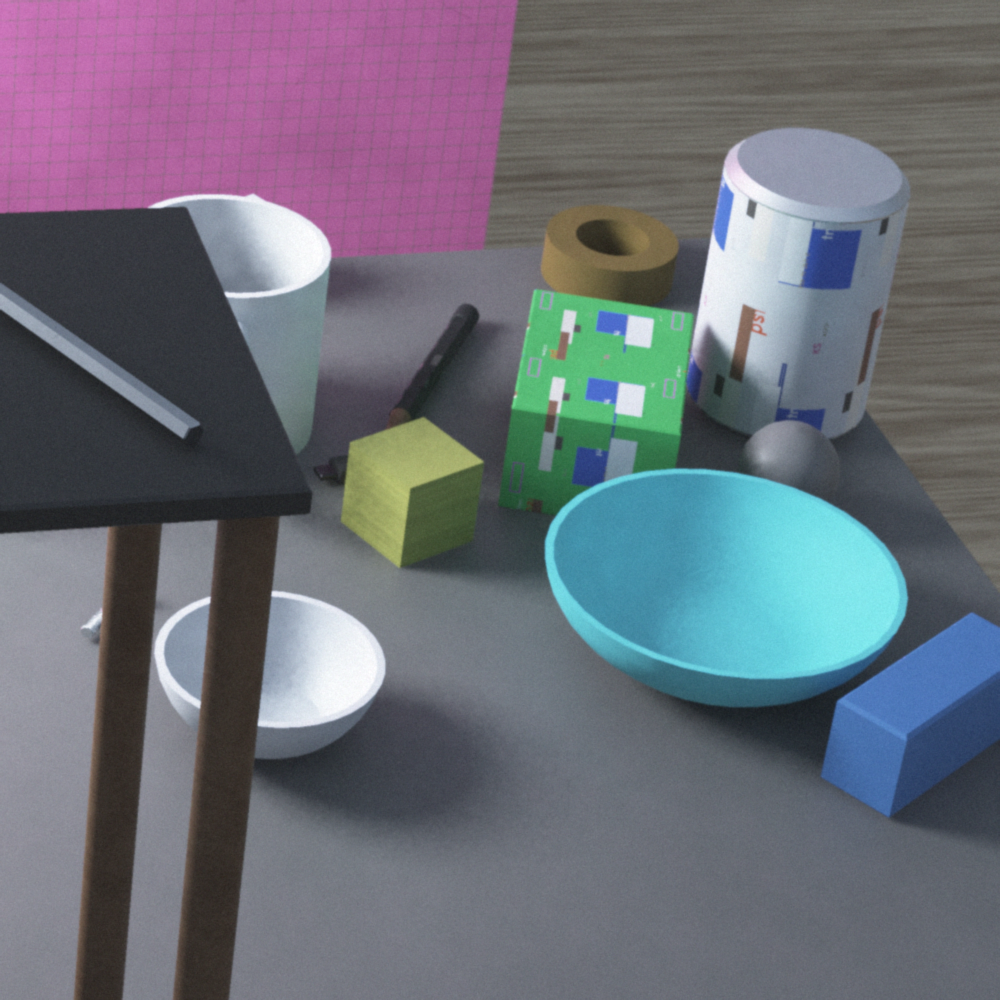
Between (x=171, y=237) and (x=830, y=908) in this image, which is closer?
(x=171, y=237)

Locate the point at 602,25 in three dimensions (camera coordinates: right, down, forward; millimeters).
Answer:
(102, -474, 3483)

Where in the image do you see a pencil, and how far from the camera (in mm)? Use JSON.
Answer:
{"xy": [433, 366], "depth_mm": 1410}

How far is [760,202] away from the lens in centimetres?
135.6

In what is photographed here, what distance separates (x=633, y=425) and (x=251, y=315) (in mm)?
150

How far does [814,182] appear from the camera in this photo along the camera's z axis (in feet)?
4.48

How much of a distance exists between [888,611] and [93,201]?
0.69 metres

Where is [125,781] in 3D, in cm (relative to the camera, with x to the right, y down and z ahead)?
(-10.7, 8.1, 99.9)

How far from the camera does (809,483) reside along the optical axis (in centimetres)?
133.8

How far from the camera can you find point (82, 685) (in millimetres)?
1219

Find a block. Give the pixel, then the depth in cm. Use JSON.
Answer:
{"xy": [918, 718], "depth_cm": 120.2}

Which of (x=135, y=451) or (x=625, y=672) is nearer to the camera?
(x=135, y=451)

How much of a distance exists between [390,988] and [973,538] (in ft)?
5.64

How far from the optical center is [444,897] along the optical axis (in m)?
1.15

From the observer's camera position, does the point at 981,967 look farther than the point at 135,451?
Yes

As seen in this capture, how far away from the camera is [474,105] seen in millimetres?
1871

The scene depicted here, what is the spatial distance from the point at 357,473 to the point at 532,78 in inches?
82.53

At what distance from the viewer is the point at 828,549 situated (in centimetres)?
130.9

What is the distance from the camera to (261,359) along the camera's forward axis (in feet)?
4.32
